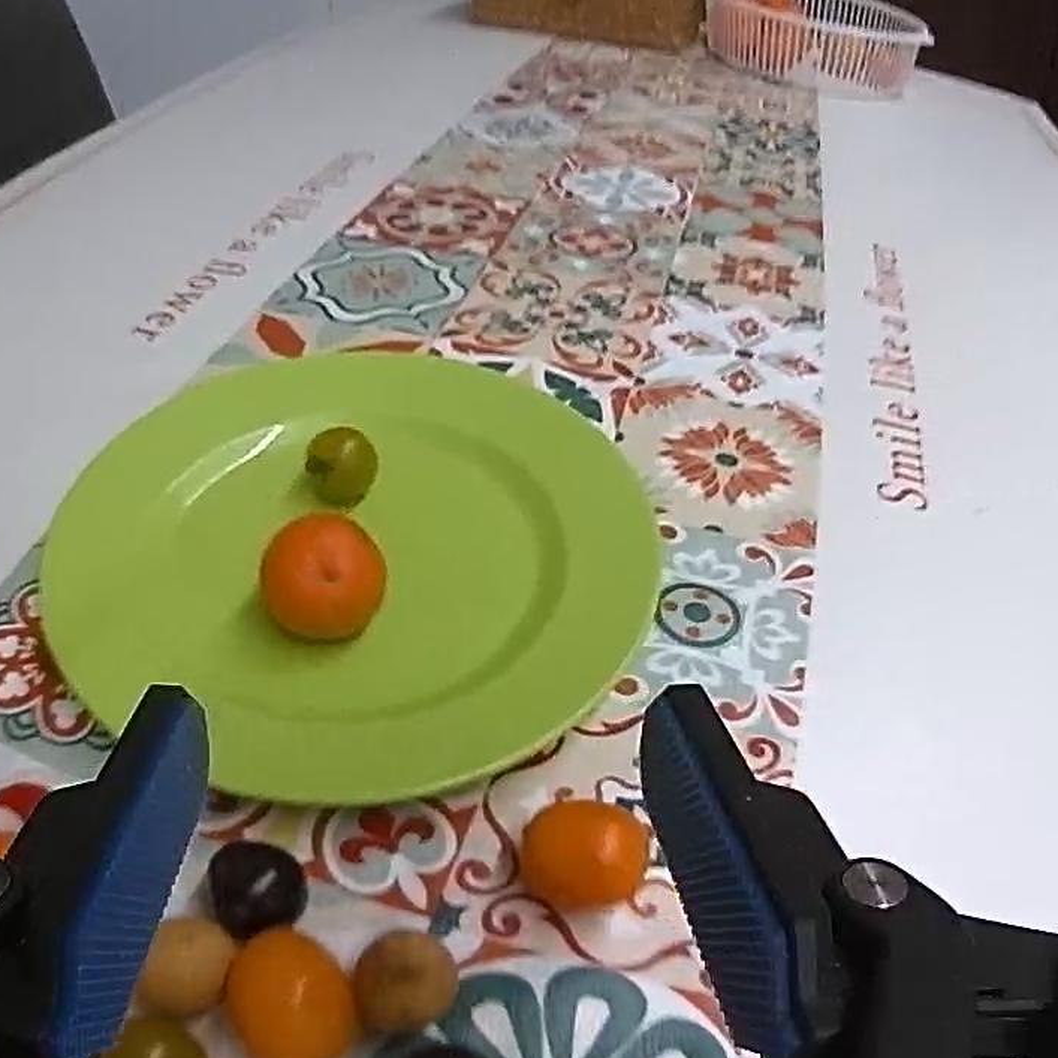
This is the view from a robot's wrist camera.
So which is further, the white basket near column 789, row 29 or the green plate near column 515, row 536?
I'd go with the white basket.

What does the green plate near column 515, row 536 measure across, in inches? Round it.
Looks like 8 inches.

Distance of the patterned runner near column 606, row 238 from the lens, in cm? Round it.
Its depth is about 55 centimetres.

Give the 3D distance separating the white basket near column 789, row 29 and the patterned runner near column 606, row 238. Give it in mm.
They're about 465 millimetres apart.

